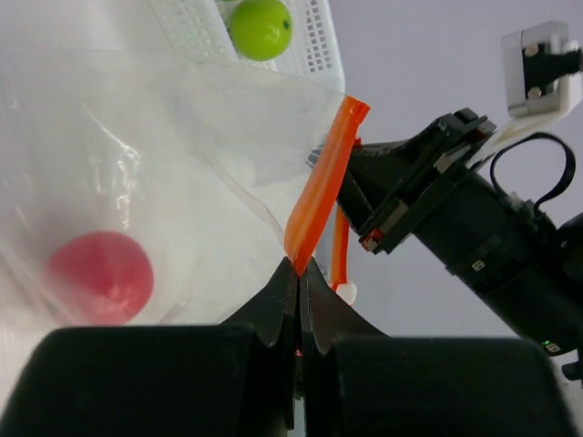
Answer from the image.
The depth of point [298, 266] is 12.7 centimetres.
The depth of point [165, 312] is 41.6 centimetres.
The depth of point [373, 196] is 25.0 centimetres.
The depth of point [109, 28] is 33.6 centimetres.
The depth of point [26, 127] is 28.0 centimetres.
The depth of point [425, 155] is 20.5 centimetres.
From the viewpoint of this photo, point [93, 227] is 32.9 centimetres away.
